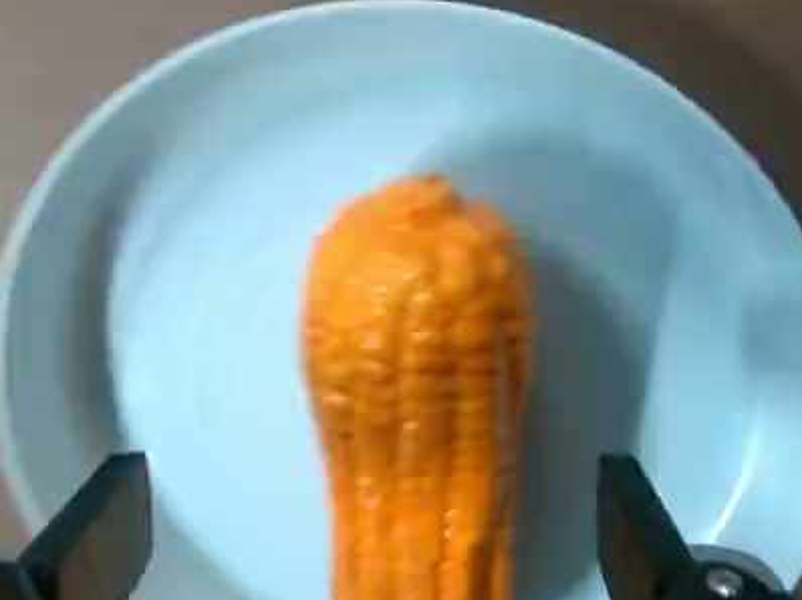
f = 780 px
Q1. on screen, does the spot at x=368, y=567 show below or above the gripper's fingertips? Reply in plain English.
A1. The spot at x=368, y=567 appears below the gripper's fingertips in the 2D image.

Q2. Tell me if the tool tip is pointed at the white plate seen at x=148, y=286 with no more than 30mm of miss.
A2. no

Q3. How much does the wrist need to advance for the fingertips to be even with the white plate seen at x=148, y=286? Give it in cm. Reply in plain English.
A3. The along-axis distance from the fingertips to the white plate seen at x=148, y=286 works out to 2.9cm.

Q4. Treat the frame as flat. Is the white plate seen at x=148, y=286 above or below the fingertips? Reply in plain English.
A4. The white plate seen at x=148, y=286 appears above the fingertips in the frame.

